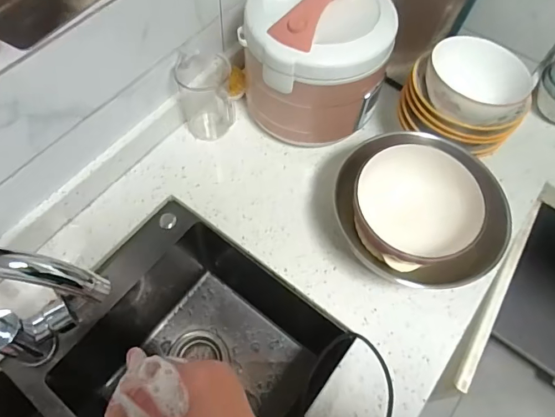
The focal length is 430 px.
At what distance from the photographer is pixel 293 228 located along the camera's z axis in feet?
2.31

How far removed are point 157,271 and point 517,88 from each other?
688 millimetres

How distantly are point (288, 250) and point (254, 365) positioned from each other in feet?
0.88

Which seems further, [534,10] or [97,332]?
[97,332]

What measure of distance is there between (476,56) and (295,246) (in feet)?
1.36

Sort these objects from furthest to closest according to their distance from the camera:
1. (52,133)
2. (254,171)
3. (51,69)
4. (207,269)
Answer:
(207,269), (254,171), (52,133), (51,69)

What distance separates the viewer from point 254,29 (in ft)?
2.02

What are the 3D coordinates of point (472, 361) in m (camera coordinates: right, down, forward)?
(0.289, 0.226, 0.660)

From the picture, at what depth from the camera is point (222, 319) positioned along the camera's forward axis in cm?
83.5

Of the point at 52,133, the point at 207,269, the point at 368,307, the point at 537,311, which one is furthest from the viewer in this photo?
the point at 537,311

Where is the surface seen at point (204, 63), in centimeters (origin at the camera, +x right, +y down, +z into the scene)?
(-13.0, -25.5, 75.8)

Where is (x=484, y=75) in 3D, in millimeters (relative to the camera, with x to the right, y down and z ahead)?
(328, -210, 696)

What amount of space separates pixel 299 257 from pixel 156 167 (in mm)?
291

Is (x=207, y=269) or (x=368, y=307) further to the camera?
(x=207, y=269)

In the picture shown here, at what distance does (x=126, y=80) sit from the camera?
0.64 m

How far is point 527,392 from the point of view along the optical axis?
1.31m

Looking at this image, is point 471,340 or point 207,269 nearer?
point 471,340

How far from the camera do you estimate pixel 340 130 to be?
752 millimetres

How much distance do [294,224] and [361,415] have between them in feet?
0.95

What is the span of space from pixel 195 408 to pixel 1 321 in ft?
1.04

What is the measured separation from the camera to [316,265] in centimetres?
67.4

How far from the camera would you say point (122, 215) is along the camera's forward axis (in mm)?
689

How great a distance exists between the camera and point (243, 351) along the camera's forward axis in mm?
820
